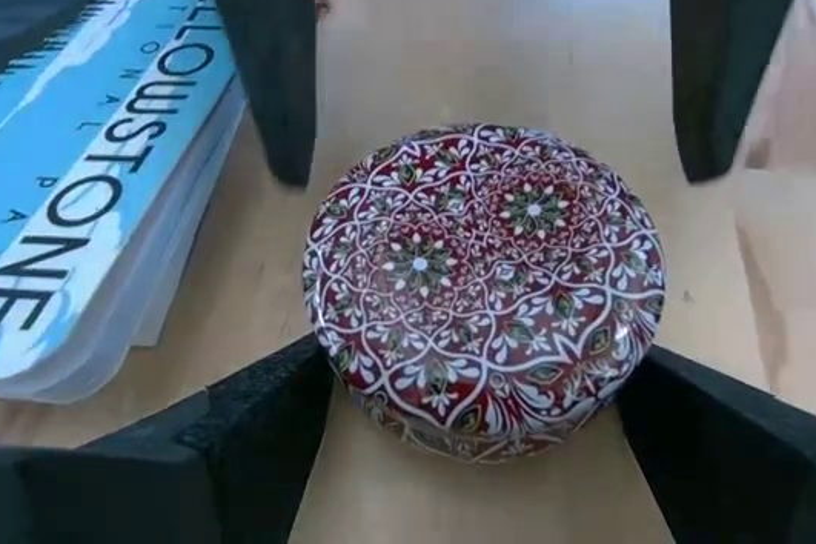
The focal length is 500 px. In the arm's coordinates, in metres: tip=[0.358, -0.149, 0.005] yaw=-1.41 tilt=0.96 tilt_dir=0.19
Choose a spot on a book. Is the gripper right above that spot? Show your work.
Book: at (82, 82)
Going straight down, the gripper lands at: (476, 357)
Gap right in the picture ≈ -0.100 m
Gap up in the picture ≈ 0.068 m
Picture right, in the arm's axes = (cos(yaw), sin(yaw)) = (cos(-1.41), sin(-1.41)) = (0.160, -0.987)
Picture up, in the arm's axes = (-sin(yaw), cos(yaw)) = (0.987, 0.160)
Move = gap right × picture right + gap up × picture up = -0.100 × (0.160, -0.987) + 0.068 × (0.987, 0.160) = (0.051, 0.110) m
Goal = tip + move = (0.358, -0.149) + (0.051, 0.110) = (0.409, -0.039) m
Distance to move = √(0.051² + 0.110²) = 0.121 m
Lined up (within 0.02 m)? 0.121 ≥ 0.02, so no
